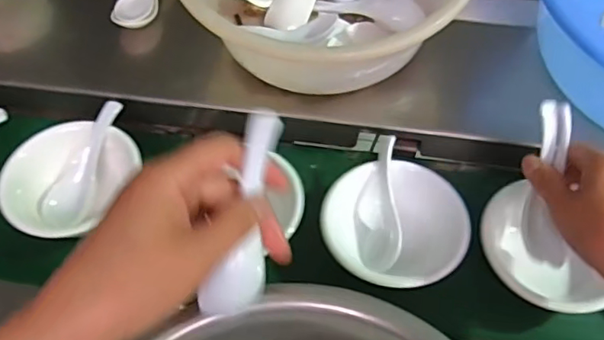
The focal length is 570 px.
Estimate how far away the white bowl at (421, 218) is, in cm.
47.1
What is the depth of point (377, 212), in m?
0.47
